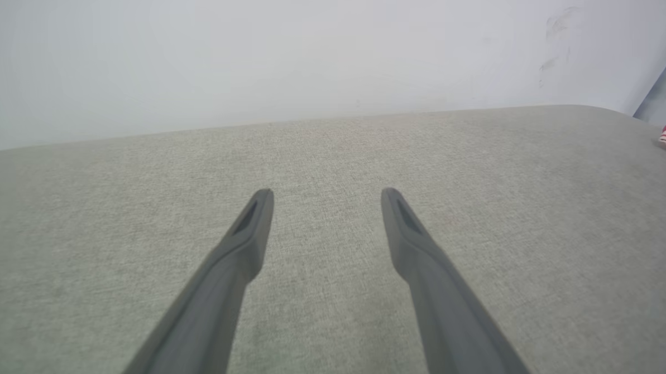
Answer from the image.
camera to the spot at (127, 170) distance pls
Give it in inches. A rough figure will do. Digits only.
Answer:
9
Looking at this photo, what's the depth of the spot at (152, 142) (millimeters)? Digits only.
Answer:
287
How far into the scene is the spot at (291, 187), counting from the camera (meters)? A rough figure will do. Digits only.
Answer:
0.22
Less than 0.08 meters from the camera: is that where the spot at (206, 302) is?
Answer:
yes
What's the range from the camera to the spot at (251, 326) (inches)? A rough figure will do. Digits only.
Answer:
5
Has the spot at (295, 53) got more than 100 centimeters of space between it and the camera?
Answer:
no
